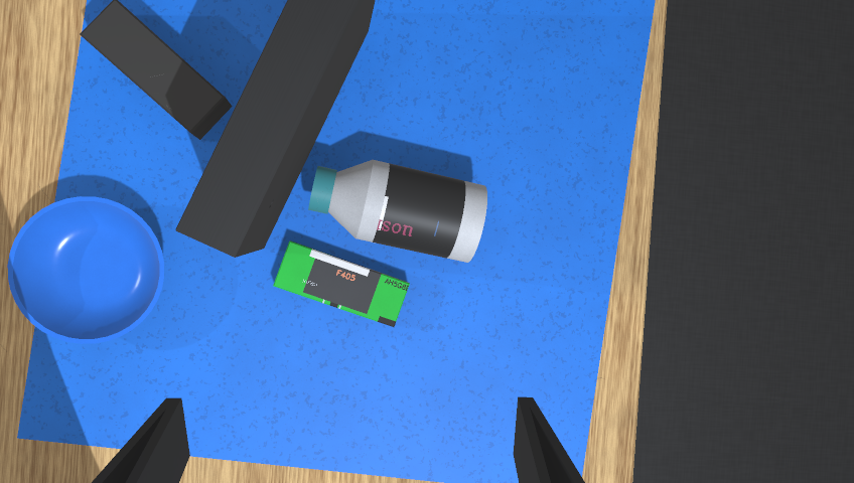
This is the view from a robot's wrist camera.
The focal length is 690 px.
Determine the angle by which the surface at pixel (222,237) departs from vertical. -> 90 degrees.
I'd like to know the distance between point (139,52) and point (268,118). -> 0.163 m.
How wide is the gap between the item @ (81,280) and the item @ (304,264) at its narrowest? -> 0.069 m.
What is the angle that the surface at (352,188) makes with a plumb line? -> 56 degrees.
